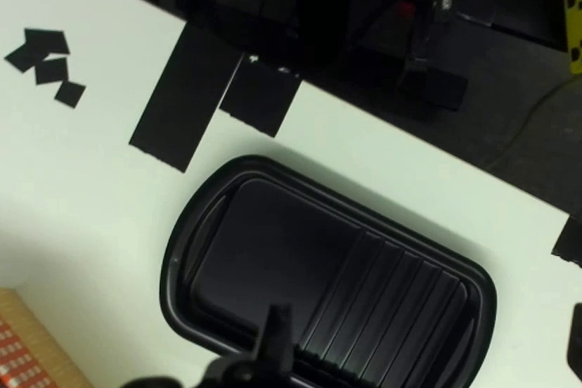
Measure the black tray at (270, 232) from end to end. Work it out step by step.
True size ≈ 25.7 cm
Edges: (177, 223), (476, 373)
Apparent size = √((476 - 177)² + (373 - 223)²) = 335 px
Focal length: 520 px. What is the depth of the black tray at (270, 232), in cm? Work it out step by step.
Depth = focal length · true size / apparent size = 520 · 25.7 / 335 = 39.9 cm
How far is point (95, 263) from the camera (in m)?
0.419
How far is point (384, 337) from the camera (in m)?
0.422
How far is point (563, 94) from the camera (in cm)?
117.3
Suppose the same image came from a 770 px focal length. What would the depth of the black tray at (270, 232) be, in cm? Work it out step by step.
Depth = focal length · true size / apparent size = 770 · 25.7 / 335 = 59.1 cm
